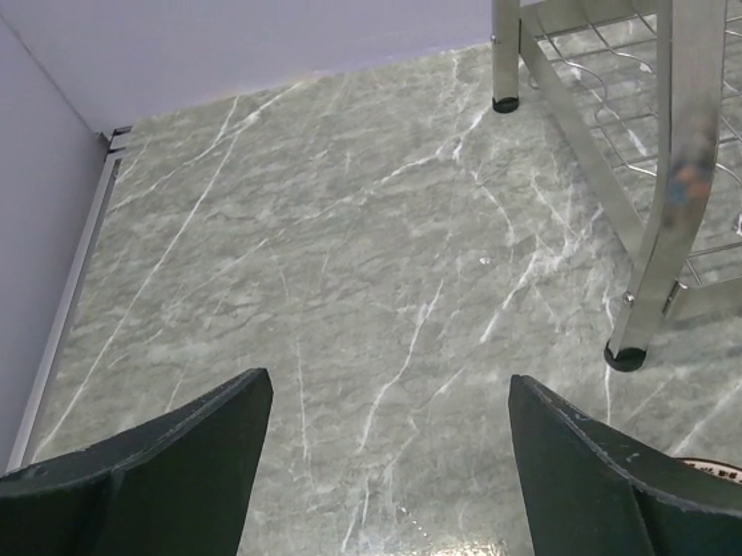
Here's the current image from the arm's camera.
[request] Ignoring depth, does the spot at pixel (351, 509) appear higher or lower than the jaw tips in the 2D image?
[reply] lower
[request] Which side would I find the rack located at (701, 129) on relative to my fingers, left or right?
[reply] right
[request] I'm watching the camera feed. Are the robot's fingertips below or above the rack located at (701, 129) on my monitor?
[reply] below
